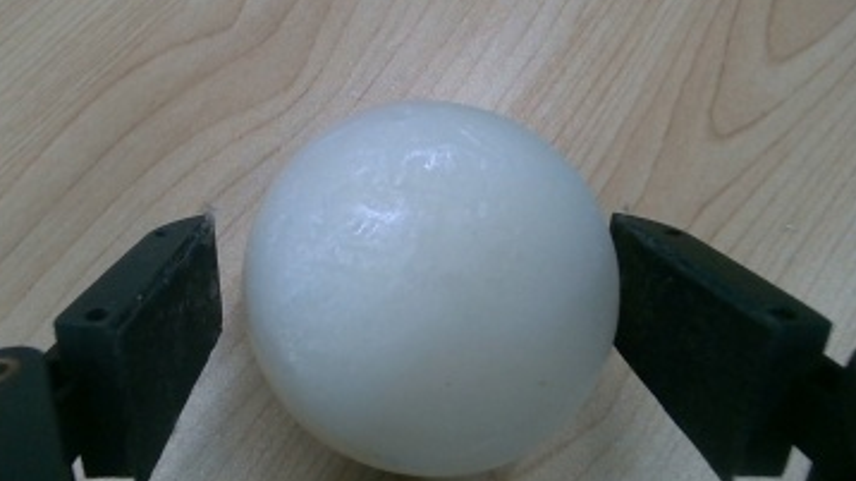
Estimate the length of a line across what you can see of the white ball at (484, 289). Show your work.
True span ≈ 5.6 cm
Endpoints: (245, 289), (618, 289)
Apparent span = 618 - 245 = 373 px
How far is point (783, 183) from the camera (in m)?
0.123
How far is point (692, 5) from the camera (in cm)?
13.6
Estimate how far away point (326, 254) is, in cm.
7.2
